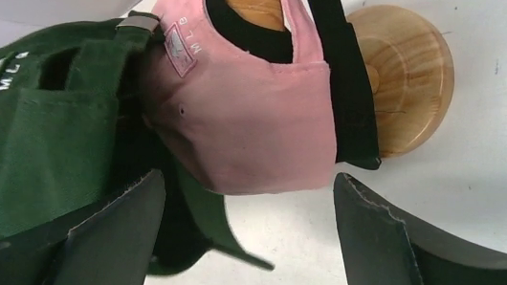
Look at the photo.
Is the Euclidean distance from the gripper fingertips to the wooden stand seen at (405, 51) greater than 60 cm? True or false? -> False
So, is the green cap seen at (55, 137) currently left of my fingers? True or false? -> True
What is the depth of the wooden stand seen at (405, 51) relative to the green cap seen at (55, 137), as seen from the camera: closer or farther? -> farther
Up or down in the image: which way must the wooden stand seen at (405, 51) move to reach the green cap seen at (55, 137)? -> down
